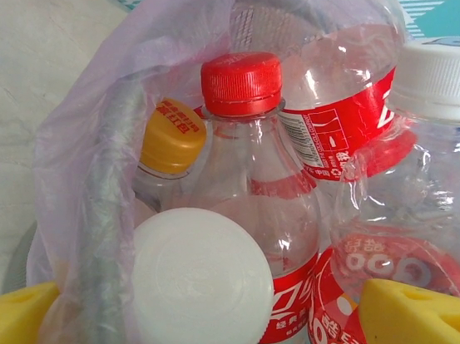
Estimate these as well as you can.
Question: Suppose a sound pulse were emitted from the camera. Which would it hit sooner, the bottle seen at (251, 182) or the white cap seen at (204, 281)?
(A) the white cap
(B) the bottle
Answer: A

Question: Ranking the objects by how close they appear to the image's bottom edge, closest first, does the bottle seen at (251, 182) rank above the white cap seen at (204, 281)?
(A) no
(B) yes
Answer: A

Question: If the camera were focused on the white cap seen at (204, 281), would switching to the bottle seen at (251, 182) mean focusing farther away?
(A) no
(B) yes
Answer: B

